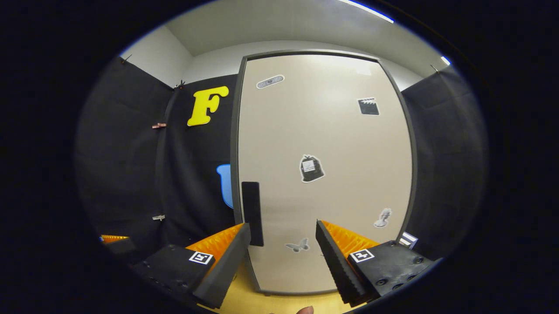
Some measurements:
**Question:** I'm trying to figure out if the point at [343, 136] or the point at [217, 148] is closer to the camera. Which?
**Answer:** The nearer one is the point at [343, 136].

**Question:** How far is the tall beige cabinet door @ [325, 174] from where the picture was taken?
**Answer:** Maybe 227 millimetres.

**Question:** Distance to the point at [226, 150] exceeds distance to the point at [379, 204] by how much?
**Answer:** 449 millimetres behind.

**Question:** Is the separation between the point at [307, 248] and the camera under 100 millimetres? Write 1 for yes and 0 for no.
**Answer:** 0

**Question:** is the point at [373, 101] further away than 380 millimetres from cam
Write 1 for yes and 0 for no.
**Answer:** 0

**Question:** Depth reading at the point at [351, 178]?
**Answer:** Looks like 217 millimetres.

**Question:** Tell me how far it is between the point at [343, 136] and the tall beige cabinet door @ [325, 174].
**Answer:** Approximately 82 millimetres.

**Question:** Could you work out the distance between the point at [226, 150] and the point at [373, 101]?
**Answer:** Approximately 637 millimetres.

